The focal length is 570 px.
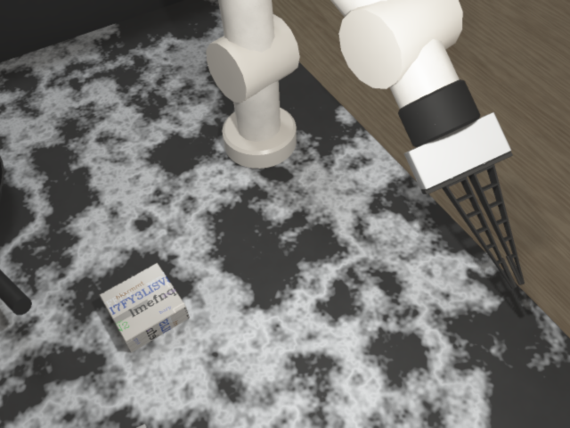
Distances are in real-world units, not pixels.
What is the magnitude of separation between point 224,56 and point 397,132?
118.3 centimetres

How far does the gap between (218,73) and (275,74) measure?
7.5 centimetres

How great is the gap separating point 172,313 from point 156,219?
16.9cm

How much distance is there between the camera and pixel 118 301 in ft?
2.162

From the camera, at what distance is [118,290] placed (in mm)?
669

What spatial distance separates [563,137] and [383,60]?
141.8cm

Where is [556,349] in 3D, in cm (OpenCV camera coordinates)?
(29.7, 14.8, 64.1)

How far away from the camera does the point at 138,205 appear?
788 mm

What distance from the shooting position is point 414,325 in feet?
2.175

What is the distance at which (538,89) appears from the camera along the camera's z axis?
190.0cm

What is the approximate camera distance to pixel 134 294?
0.665m

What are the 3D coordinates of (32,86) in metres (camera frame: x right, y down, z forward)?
(-0.437, -0.221, 0.964)

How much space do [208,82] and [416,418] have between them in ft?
2.028

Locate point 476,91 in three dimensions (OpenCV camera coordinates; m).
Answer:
(0.626, -0.402, 1.906)

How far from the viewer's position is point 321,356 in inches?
25.26

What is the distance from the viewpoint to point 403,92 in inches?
22.22

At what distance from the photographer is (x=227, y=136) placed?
0.817m
